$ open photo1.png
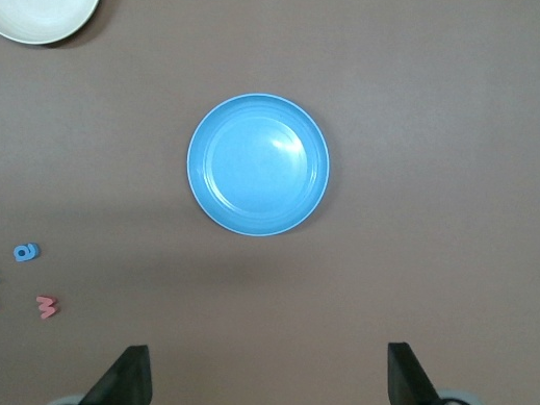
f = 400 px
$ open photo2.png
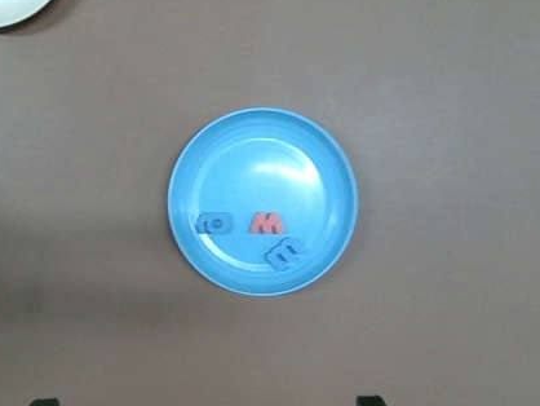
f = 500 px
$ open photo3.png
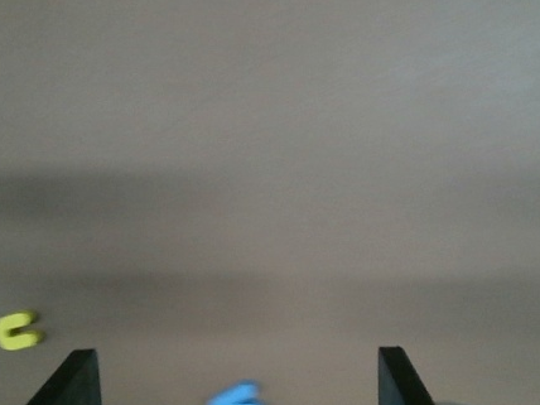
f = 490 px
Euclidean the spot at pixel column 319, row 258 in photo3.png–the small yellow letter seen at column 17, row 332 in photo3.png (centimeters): 21
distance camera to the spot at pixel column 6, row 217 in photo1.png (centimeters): 63
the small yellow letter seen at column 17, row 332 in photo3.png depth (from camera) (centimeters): 33
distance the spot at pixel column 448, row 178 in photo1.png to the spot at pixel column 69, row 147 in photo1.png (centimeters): 56
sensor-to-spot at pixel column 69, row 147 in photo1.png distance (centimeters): 61
